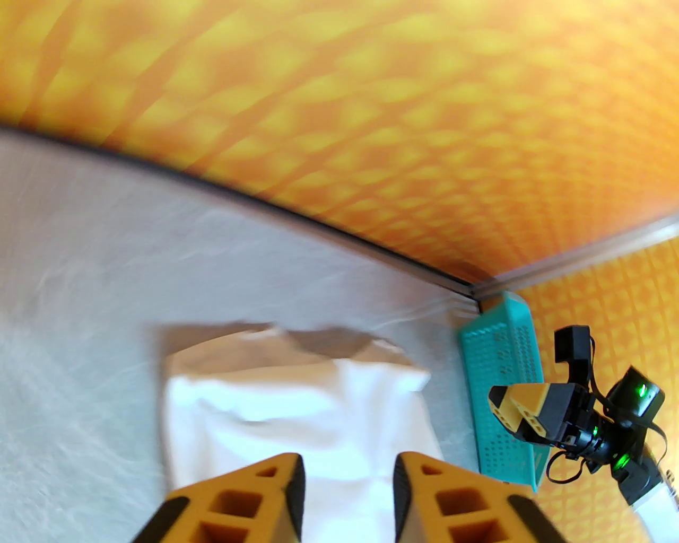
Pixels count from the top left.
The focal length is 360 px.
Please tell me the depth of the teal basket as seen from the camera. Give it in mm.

506 mm

